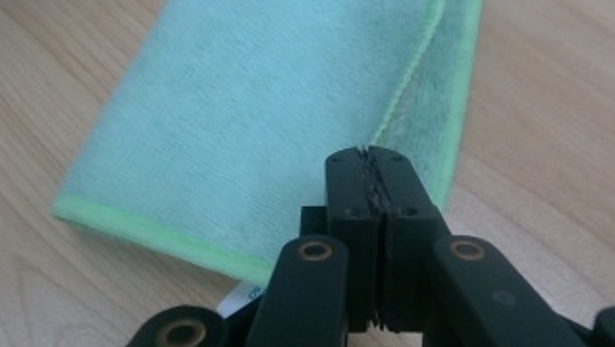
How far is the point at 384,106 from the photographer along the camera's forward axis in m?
0.150

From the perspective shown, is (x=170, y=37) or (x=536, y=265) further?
(x=170, y=37)

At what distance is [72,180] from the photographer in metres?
0.158

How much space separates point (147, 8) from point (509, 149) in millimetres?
164

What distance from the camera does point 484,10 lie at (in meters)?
0.167

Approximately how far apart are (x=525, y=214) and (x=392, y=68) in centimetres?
7.1

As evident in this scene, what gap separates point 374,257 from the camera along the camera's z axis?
7.9 centimetres

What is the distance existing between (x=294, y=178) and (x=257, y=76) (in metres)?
0.049

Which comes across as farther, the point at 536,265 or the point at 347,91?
the point at 347,91

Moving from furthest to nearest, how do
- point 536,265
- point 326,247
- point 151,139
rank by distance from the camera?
point 151,139 > point 536,265 > point 326,247

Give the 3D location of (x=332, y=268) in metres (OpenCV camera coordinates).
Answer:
(0.004, 0.015, 0.068)

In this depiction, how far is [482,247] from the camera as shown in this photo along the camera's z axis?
0.072 m

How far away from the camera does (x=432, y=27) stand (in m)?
0.162

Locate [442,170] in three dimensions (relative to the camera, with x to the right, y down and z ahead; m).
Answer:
(0.046, -0.001, 0.140)

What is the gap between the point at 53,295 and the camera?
144 millimetres

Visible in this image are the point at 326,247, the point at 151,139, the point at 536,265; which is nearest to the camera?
the point at 326,247

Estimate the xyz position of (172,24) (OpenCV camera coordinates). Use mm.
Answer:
(-57, -64, 178)

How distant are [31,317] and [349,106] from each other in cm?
12.9

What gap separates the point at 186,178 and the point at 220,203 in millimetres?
17

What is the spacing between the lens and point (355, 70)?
0.526 feet

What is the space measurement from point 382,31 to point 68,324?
153 millimetres

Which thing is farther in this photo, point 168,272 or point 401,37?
point 401,37

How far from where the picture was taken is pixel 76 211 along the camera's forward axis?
0.478 ft
